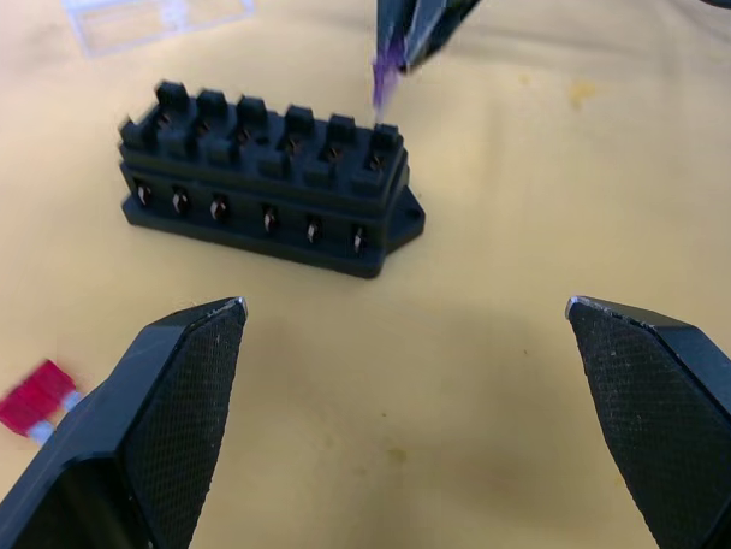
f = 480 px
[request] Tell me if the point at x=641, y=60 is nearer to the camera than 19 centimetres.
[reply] no
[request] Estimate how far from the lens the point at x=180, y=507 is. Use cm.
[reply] approximately 6.9 centimetres
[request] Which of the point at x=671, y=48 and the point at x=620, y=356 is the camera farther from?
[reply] the point at x=671, y=48
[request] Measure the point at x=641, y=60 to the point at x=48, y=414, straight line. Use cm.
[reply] approximately 29.5 centimetres
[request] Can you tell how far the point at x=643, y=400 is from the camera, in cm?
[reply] approximately 7.6 centimetres
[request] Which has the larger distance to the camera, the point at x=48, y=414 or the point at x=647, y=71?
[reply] the point at x=647, y=71
